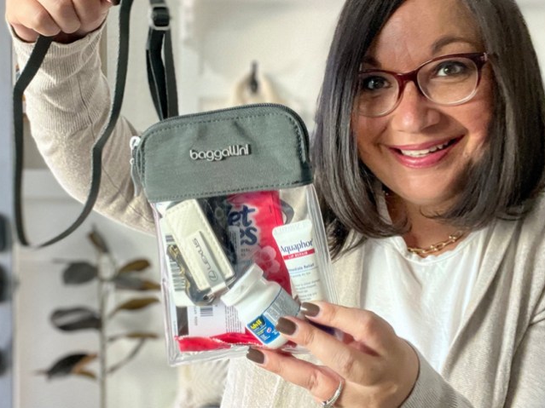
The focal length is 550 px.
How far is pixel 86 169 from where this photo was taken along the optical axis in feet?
1.38

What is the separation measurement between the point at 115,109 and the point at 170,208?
87 mm

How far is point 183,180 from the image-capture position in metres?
0.31

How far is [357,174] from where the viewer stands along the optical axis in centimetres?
42

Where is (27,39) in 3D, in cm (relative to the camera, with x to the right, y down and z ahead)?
(-16, -11, 36)

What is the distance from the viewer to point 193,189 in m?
0.31

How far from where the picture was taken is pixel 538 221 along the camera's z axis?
0.44 metres

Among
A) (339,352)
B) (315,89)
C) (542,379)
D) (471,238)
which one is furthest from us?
(315,89)

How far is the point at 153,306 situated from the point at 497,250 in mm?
778

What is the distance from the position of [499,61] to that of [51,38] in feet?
1.02

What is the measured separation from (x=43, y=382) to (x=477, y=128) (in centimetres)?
97

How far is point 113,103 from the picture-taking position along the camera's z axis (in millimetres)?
360

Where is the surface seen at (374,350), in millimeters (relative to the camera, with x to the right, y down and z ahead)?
(54, 78, 294)

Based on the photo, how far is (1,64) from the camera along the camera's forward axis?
0.97m

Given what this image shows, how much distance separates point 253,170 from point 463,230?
0.23m

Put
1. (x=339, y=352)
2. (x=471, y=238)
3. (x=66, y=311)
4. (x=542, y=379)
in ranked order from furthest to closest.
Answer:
(x=66, y=311)
(x=471, y=238)
(x=542, y=379)
(x=339, y=352)

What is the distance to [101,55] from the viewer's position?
389 millimetres

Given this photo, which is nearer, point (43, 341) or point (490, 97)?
point (490, 97)

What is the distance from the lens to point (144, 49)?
413mm

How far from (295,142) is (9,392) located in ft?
3.09

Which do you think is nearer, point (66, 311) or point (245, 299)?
point (245, 299)

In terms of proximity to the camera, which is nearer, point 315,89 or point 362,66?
point 362,66

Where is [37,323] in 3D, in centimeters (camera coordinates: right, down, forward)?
(-46, 23, 107)
